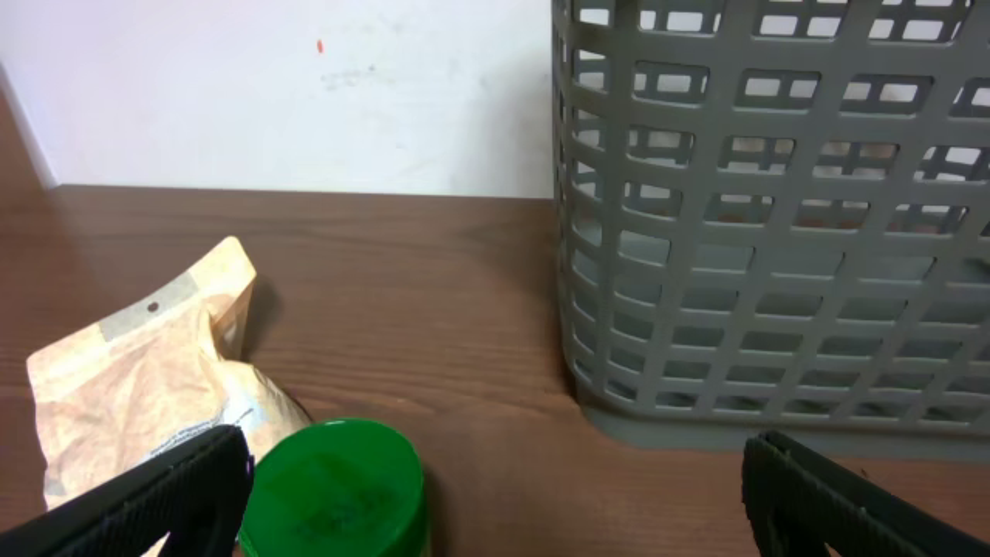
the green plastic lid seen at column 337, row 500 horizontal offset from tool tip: Left 56 mm.
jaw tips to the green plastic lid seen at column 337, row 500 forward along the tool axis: 53 mm.
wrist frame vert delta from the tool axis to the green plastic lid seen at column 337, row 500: Down 76 mm.
